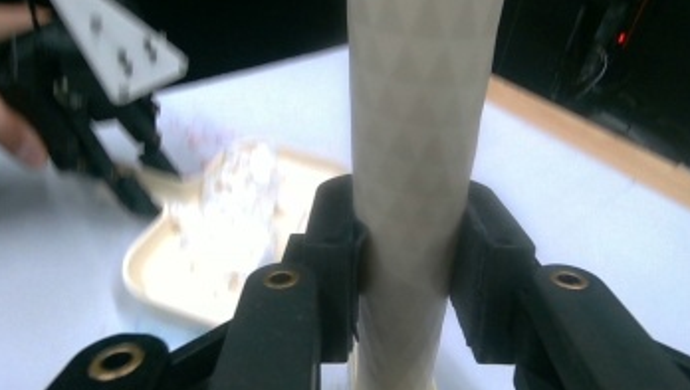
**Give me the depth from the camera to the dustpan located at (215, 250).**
about 305 millimeters

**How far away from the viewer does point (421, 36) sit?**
about 63 millimeters

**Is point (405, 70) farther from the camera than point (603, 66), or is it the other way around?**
point (603, 66)

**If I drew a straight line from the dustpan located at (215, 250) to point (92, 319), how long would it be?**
about 82 millimeters

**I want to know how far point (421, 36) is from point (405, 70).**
about 6 millimeters

